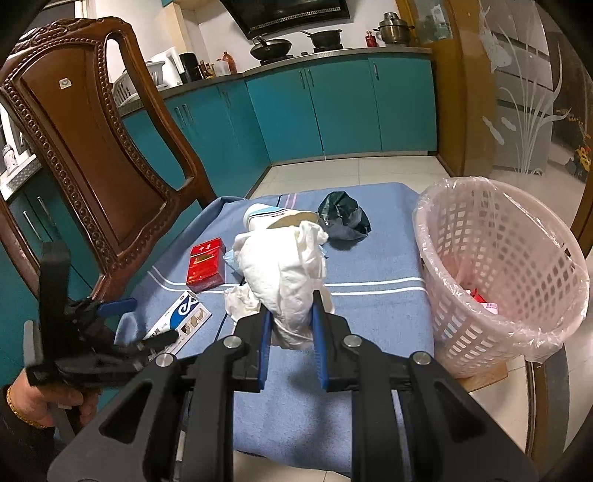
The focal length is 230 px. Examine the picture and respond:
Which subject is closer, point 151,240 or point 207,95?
point 151,240

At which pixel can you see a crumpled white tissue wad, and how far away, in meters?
(285, 267), 0.106 meters

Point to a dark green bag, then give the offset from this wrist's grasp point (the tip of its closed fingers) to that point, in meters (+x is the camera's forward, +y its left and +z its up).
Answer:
(345, 219), offset (0.152, -0.064, 0.064)

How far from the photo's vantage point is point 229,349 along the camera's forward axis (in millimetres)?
71

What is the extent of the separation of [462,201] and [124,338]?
0.556 meters

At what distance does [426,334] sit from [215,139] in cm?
120.1

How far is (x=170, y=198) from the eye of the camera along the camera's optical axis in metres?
0.375

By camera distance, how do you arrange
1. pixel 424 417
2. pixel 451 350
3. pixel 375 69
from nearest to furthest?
pixel 424 417 → pixel 451 350 → pixel 375 69

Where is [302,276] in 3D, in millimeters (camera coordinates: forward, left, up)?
(106, -4, -17)

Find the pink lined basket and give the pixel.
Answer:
[500, 267]

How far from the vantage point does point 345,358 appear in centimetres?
7.0

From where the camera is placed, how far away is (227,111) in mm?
1135

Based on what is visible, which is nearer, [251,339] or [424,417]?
[424,417]

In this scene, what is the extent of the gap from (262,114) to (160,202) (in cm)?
137.3

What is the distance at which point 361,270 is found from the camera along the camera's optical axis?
271 mm

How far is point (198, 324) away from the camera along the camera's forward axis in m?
0.264

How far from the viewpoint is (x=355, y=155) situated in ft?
4.984

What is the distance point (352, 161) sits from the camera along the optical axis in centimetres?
151.1

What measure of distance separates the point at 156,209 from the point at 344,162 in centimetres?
141.0

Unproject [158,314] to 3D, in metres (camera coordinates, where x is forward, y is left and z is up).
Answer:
(0.298, 0.211, -0.115)
